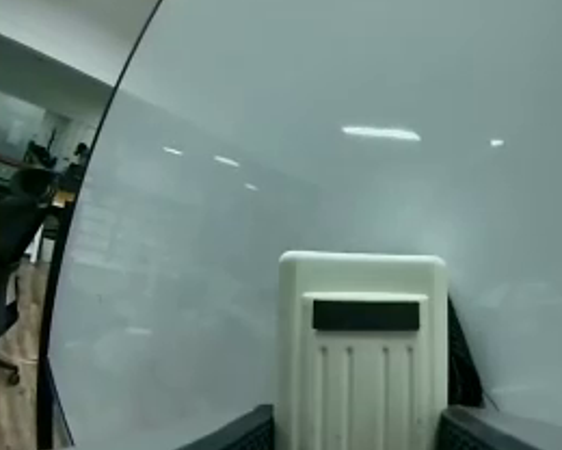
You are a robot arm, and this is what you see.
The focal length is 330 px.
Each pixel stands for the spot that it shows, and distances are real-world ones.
point (208, 65) → point (206, 96) length: 45 mm
foreground pick, point (387, 299) vs point (362, 165): point (387, 299)
depth to point (184, 63): 371 mm
